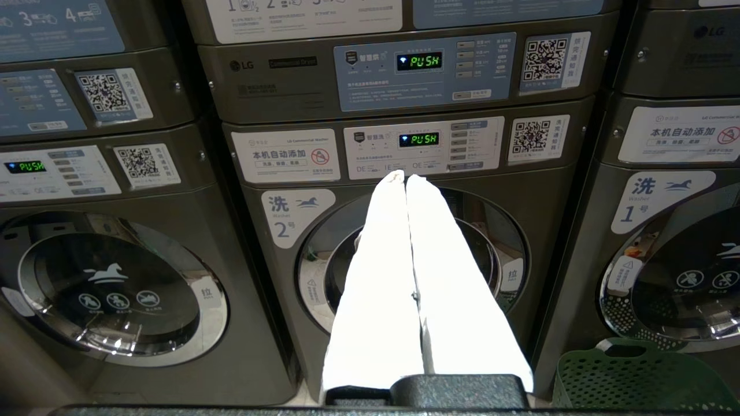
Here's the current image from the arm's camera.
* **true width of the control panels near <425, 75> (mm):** 103
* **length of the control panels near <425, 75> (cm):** 28.2
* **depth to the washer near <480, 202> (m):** 0.771
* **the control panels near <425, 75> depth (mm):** 612
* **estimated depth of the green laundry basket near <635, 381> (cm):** 104.9
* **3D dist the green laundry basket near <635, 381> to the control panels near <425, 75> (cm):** 104.8
